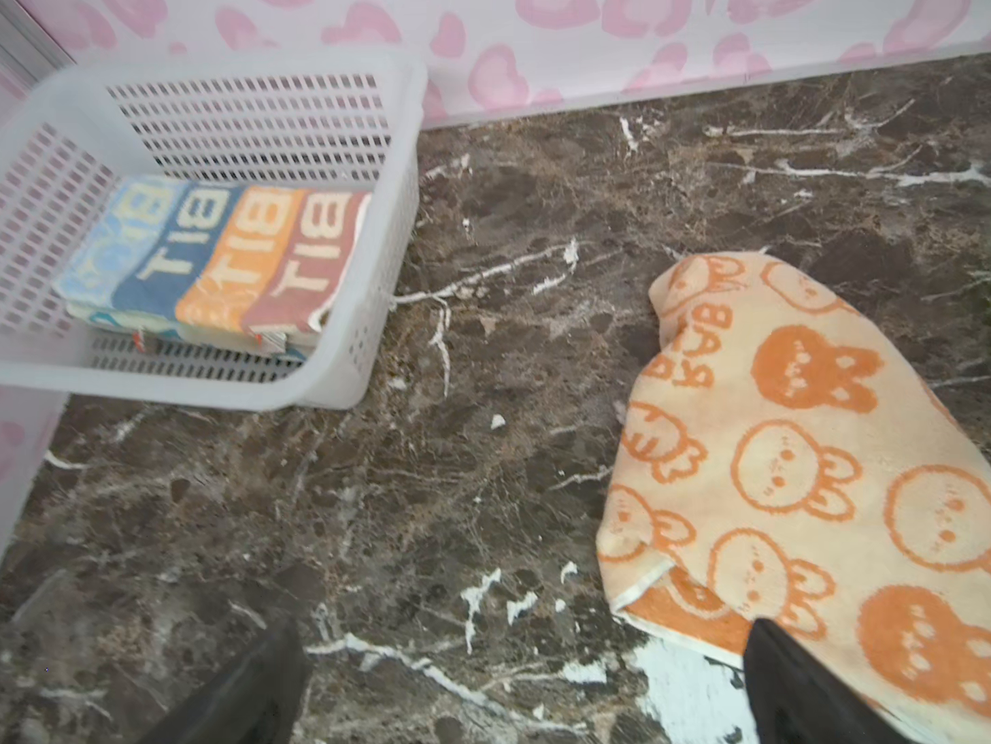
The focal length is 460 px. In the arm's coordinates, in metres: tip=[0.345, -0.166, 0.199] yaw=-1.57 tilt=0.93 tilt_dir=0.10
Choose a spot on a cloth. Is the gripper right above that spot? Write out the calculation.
Cloth: at (809, 501)
Spot straight below the gripper: (555, 635)
Gap right in the picture ≈ 0.147 m
Gap up in the picture ≈ 0.062 m
Picture right, in the arm's axes = (cos(yaw), sin(yaw)) = (cos(-1.57), sin(-1.57)) = (0.001, -1.000)
Picture up, in the arm's axes = (-sin(yaw), cos(yaw)) = (1.000, 0.001)
Move = gap right × picture right + gap up × picture up = 0.147 × (0.001, -1.000) + 0.062 × (1.000, 0.001) = (0.062, -0.147) m
Target = tip + move = (0.345, -0.166) + (0.062, -0.147) = (0.407, -0.313) m
Length of the move = √(0.062² + (-0.147)²) = 0.160 m
Lined up (within 0.02 m)? 0.160 ≥ 0.02, so no
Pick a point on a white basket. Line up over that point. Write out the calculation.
White basket: at (311, 121)
Spot straight below the gripper: (555, 635)
Gap right in the picture ≈ -0.181 m
Gap up in the picture ≈ 0.352 m
Picture right, in the arm's axes = (cos(yaw), sin(yaw)) = (cos(-1.57), sin(-1.57)) = (0.001, -1.000)
Picture up, in the arm's axes = (-sin(yaw), cos(yaw)) = (1.000, 0.001)
Move = gap right × picture right + gap up × picture up = -0.181 × (0.001, -1.000) + 0.352 × (1.000, 0.001) = (0.352, 0.181) m
Target = tip + move = (0.345, -0.166) + (0.352, 0.181) = (0.697, 0.015) m
Length of the move = √(0.352² + 0.181²) = 0.396 m
Lined up to begin with (within 0.02 m)? 0.396 ≥ 0.02, so no
